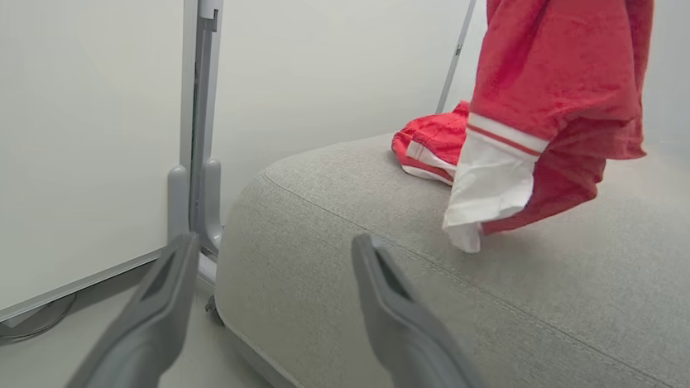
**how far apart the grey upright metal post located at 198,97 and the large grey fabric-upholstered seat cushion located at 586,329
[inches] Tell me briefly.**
About 24.7 inches apart.

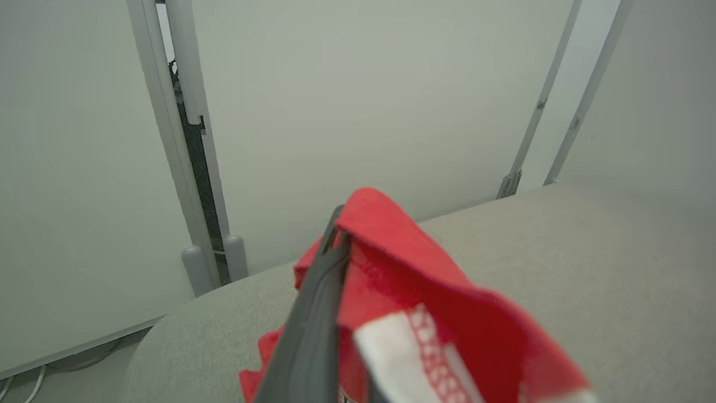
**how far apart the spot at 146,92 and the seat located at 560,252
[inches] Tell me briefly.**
About 27.1 inches apart.

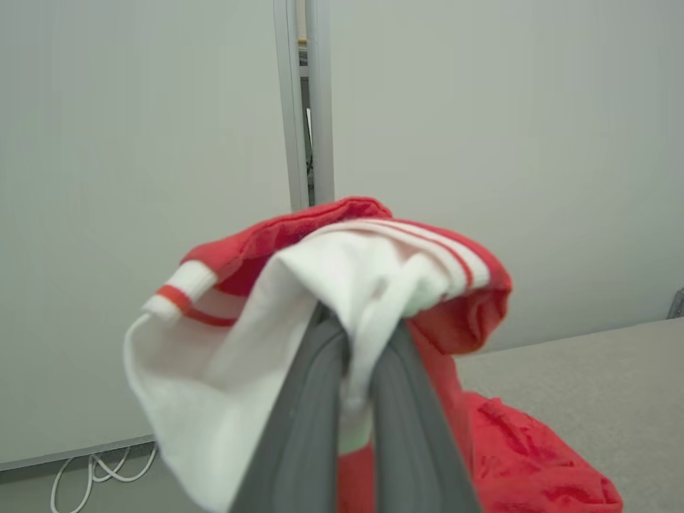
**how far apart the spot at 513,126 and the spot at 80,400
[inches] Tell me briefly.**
About 37.4 inches apart.

